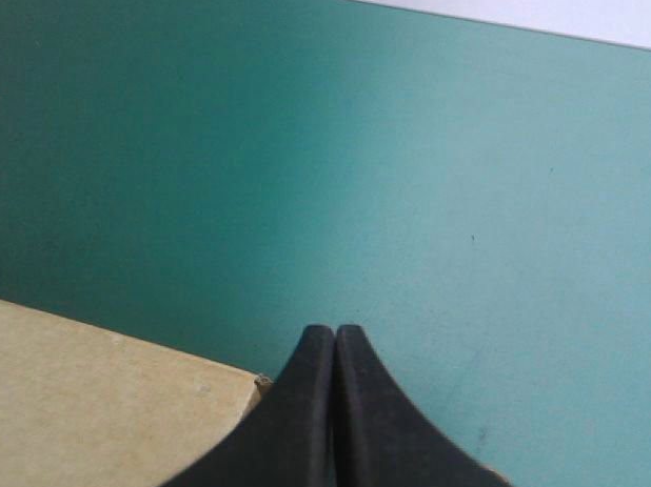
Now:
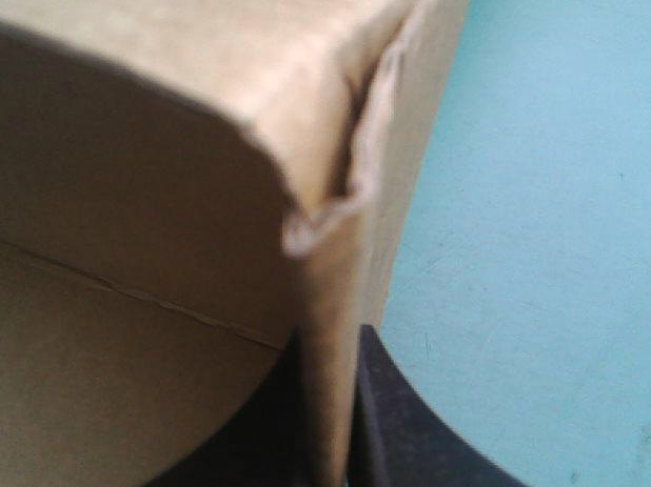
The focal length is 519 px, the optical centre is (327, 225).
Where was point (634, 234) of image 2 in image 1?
[480, 285]
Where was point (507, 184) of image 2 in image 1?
[391, 263]
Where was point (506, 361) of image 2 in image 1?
hidden
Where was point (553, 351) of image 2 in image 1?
[425, 388]
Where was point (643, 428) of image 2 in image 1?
[481, 429]
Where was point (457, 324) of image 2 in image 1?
hidden
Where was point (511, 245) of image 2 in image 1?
[396, 314]
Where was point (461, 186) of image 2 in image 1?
[360, 272]
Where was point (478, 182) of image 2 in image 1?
[371, 266]
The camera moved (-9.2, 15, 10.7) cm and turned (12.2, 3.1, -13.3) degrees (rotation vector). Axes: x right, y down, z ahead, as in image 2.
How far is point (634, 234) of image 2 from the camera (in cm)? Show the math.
Same point in image 1: (480, 285)
Lens distortion: small
Without the rotation = (480, 285) rotated by (-12.2, -3.1, 13.3) degrees = (426, 432)
Shift in x = 426 - 634 = -208 px
Pixels from centre = 426 - 327 = 99 px
Depth = (focal length · move right - pixels from centre · move ahead) / shift = (519 · (-9.2) - 99 · 10.7) / (-208) = (-4774.8 - 1059.3) / (-208) = -5834.1 / (-208) = 28.0 cm
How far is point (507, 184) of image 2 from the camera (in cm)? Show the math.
Same point in image 1: (391, 263)
Lens distortion: small
Without the rotation = (391, 263) rotated by (-12.2, -3.1, 13.3) degrees = (341, 387)
Shift in y = 387 - 184 = 203 px
Pixels from centre = 387 - 225 = 162 px
Depth = (focal length · move down - pixels from centre · move ahead) / shift = (519 · 15 - 162 · 10.7) / 203 = (7785 - 1733.4) / 203 = 6051.6 / 203 = 29.8 cm
